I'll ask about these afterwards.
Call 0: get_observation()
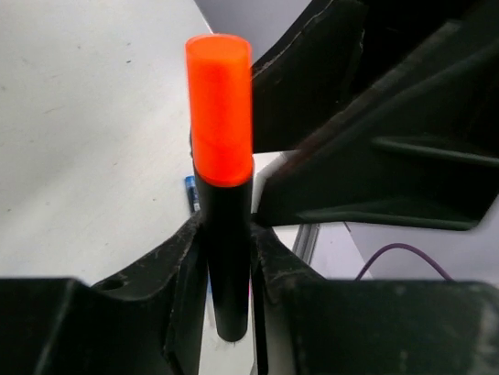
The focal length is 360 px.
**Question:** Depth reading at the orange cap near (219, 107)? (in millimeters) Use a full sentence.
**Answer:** The distance between the camera and the orange cap near (219, 107) comes out to 77 mm.

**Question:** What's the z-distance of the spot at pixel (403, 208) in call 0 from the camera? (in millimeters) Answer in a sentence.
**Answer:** Seen from the camera, the spot at pixel (403, 208) in call 0 lies at a depth of 112 mm.

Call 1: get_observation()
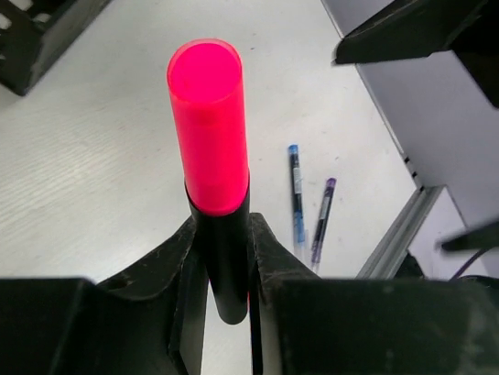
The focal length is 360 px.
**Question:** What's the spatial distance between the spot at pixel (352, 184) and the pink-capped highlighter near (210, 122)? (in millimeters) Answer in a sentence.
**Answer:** A string stretched from the spot at pixel (352, 184) to the pink-capped highlighter near (210, 122) would measure 434 mm.

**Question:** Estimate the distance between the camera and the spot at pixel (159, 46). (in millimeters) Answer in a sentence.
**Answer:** In camera coordinates, the spot at pixel (159, 46) has a depth of 336 mm.

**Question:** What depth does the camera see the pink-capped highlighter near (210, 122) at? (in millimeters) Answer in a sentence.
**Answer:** Along the camera's viewing axis, the pink-capped highlighter near (210, 122) is 69 mm out.

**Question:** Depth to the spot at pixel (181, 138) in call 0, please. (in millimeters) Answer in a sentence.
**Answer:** The spot at pixel (181, 138) in call 0 has a depth from the camera of 363 mm.

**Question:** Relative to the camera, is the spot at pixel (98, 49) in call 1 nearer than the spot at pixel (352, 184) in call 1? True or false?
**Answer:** True

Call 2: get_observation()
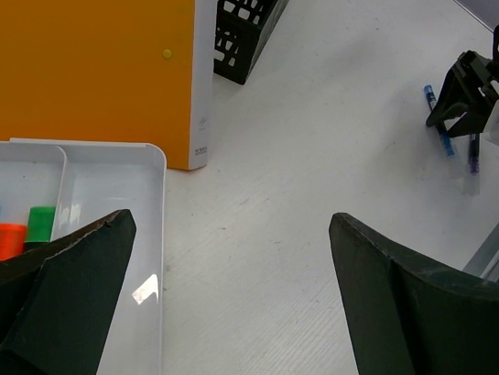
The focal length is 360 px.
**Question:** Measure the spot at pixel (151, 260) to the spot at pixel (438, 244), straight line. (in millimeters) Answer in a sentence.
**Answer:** The Euclidean distance from the spot at pixel (151, 260) to the spot at pixel (438, 244) measures 313 mm.

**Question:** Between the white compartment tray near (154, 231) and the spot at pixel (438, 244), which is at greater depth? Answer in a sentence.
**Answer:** In this photo, of the white compartment tray near (154, 231) and the spot at pixel (438, 244), the more distant one is the spot at pixel (438, 244).

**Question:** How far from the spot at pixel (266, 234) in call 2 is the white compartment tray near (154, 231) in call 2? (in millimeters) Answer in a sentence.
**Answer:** The distance separating the white compartment tray near (154, 231) in call 2 and the spot at pixel (266, 234) in call 2 is roughly 111 mm.

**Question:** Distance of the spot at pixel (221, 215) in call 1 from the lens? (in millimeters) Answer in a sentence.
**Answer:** Judging by eye, the spot at pixel (221, 215) in call 1 is 89 mm from the camera.

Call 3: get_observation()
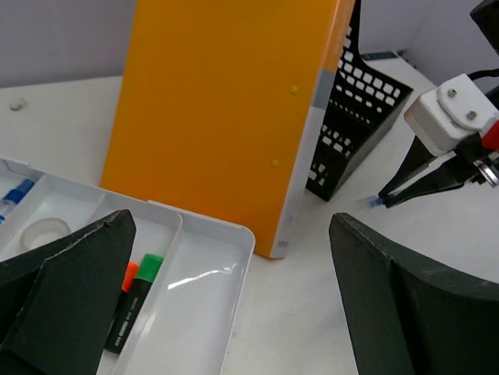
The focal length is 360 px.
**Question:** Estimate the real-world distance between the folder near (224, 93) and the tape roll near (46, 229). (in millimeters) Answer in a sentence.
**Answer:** Going straight from the folder near (224, 93) to the tape roll near (46, 229) covers 257 mm.

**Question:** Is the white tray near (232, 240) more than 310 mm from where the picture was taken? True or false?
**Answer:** True

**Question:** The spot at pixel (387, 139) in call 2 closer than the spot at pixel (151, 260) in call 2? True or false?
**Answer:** False

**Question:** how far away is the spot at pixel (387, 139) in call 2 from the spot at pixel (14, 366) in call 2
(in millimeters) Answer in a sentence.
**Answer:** The actual distance between the spot at pixel (14, 366) in call 2 and the spot at pixel (387, 139) in call 2 is close to 451 mm.

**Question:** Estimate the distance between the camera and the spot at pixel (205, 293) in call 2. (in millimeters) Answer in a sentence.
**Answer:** The spot at pixel (205, 293) in call 2 lies at roughly 333 mm from the camera.

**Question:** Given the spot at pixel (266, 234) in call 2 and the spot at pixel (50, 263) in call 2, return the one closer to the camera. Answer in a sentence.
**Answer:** Comparing the spot at pixel (266, 234) in call 2 and the spot at pixel (50, 263) in call 2, the smaller distance from the camera belongs to the spot at pixel (50, 263) in call 2.

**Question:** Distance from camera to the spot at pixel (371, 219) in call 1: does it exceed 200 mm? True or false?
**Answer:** True

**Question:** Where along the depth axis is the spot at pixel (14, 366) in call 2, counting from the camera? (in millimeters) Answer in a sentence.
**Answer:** The spot at pixel (14, 366) in call 2 is at a depth of 76 mm.

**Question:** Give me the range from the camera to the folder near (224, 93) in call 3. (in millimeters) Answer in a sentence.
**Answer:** The distance from the camera to the folder near (224, 93) in call 3 is 417 mm.

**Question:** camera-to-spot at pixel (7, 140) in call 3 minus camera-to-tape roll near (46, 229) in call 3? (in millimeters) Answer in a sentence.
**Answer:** The extra depth of the spot at pixel (7, 140) in call 3 over the tape roll near (46, 229) in call 3 is 95 mm.

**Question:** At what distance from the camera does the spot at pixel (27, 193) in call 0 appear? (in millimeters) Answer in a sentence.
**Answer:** The spot at pixel (27, 193) in call 0 is at a depth of 220 mm.

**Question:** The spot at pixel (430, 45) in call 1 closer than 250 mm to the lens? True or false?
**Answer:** True

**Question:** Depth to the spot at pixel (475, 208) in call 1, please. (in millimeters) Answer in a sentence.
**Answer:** The spot at pixel (475, 208) in call 1 appears at a camera distance of 624 mm.

